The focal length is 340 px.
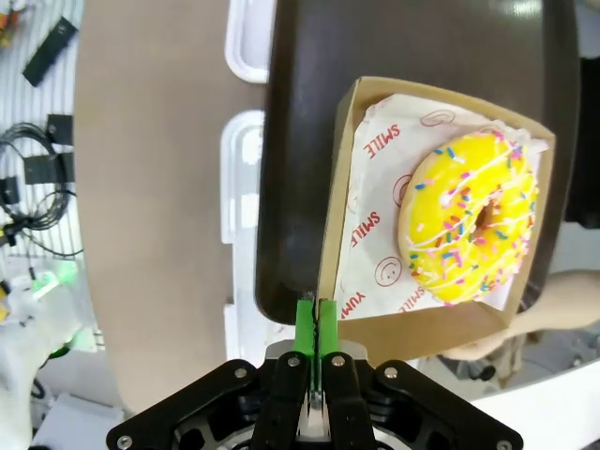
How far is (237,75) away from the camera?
0.398 m

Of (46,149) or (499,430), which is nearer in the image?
(499,430)

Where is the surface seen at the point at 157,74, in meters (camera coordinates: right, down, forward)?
(-0.200, -0.220, 0.410)

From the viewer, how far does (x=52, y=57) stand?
0.486 m

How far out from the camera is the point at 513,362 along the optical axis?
3.739 feet

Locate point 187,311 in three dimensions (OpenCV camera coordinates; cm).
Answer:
(-18.2, 12.7, 51.6)

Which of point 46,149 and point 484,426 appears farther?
point 46,149

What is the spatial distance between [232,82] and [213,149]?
9.5cm

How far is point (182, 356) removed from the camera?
0.541 metres

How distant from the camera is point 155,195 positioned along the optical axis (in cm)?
45.9

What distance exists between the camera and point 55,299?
0.581 metres

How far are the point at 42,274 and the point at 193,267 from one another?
429mm

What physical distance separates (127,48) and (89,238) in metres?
0.296

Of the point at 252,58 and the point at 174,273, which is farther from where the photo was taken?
the point at 174,273

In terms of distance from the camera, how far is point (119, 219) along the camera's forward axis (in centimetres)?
46.5

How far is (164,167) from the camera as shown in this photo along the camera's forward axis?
1.471 feet

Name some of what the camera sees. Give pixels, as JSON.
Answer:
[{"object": "cardboard box", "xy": [422, 330]}, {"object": "yellow sprinkled donut", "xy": [468, 217]}]

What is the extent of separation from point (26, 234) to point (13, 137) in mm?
220
